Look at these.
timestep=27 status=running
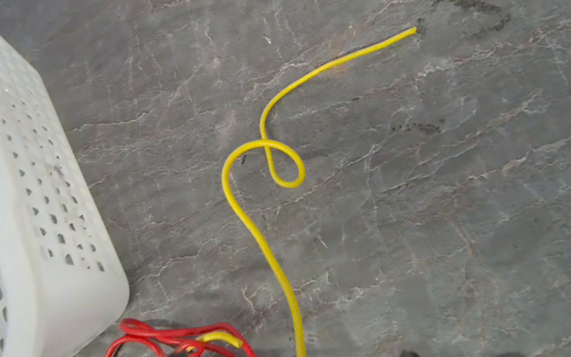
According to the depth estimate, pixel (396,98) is 210 millimetres from the camera.
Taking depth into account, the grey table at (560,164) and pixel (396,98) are 85 millimetres apart.
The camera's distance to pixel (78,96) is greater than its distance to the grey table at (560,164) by 96 millimetres.
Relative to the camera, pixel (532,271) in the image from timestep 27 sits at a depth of 178 millimetres.
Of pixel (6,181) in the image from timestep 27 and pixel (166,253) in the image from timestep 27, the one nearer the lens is pixel (6,181) in the image from timestep 27.
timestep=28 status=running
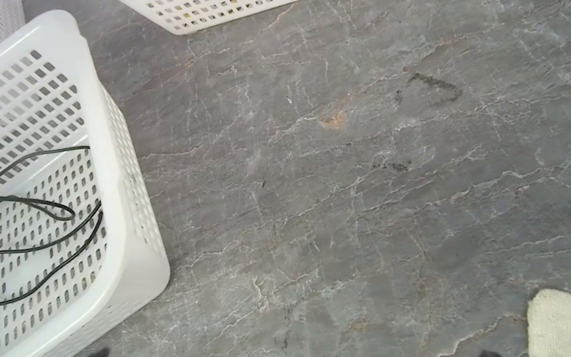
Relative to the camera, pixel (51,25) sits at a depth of 316 millimetres.
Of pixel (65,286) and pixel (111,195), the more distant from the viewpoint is pixel (65,286).
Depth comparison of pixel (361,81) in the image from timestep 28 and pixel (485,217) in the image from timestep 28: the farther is pixel (361,81) in the image from timestep 28.
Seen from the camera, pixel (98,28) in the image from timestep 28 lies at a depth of 475 millimetres.
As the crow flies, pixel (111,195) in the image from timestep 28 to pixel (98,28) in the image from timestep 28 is 347 millimetres.
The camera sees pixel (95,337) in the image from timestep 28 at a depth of 294 millimetres.
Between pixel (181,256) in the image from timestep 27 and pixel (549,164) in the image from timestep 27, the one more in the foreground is pixel (549,164) in the image from timestep 27.
